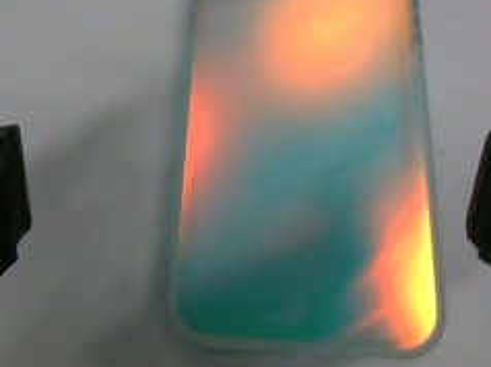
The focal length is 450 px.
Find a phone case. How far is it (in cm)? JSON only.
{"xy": [304, 264], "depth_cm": 13.1}
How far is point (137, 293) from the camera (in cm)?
13.2
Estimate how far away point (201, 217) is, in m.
0.137
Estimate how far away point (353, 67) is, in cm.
14.8
